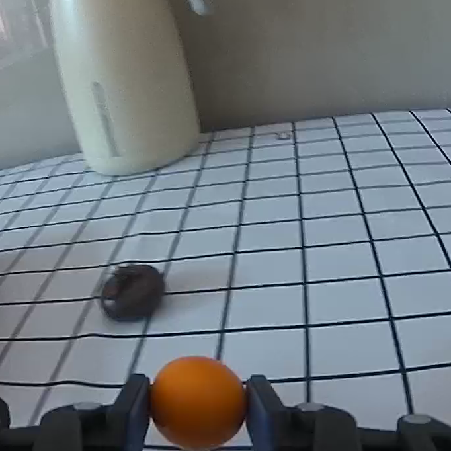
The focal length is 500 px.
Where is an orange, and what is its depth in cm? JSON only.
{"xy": [197, 397], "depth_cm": 12.9}
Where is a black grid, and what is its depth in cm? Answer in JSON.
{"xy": [432, 260], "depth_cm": 28.5}
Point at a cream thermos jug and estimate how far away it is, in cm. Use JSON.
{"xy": [120, 57], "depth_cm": 43.1}
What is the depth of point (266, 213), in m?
0.38
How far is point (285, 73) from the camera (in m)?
0.53
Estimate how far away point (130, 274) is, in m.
0.29
